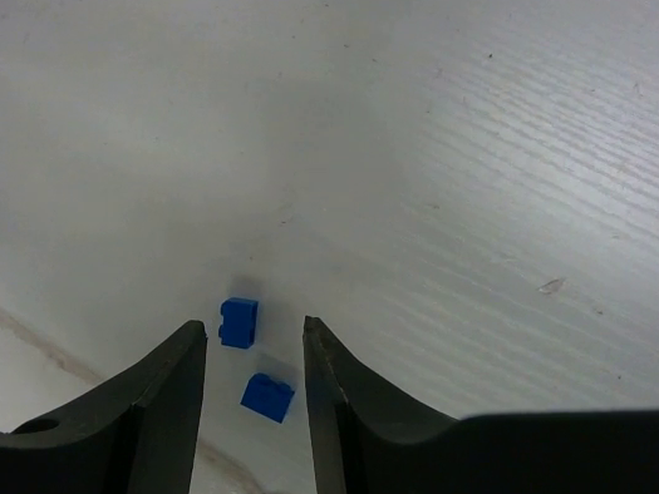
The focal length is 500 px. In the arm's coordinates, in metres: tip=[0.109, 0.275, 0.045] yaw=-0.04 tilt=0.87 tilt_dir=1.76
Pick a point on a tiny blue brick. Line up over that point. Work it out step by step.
Tiny blue brick: pixel (266, 396)
Spot straight below the gripper: (274, 318)
Error right in the picture ≈ -0.003 m
Error up in the picture ≈ -0.026 m
Picture right, in the arm's axes = (cos(yaw), sin(yaw)) = (cos(-0.04), sin(-0.04)) = (0.999, -0.040)
Picture up, in the arm's axes = (-sin(yaw), cos(yaw)) = (0.040, 0.999)
Move = error right × picture right + error up × picture up = -0.003 × (0.999, -0.040) + (-0.026) × (0.040, 0.999) = (-0.004, -0.026) m
Goal = tip + move = (0.109, 0.275) + (-0.004, -0.026) = (0.105, 0.249) m
Length of the move = √((-0.004)² + (-0.026)²) = 0.026 m
Lined up already (within 0.02 m)? 0.026 ≥ 0.02, so no
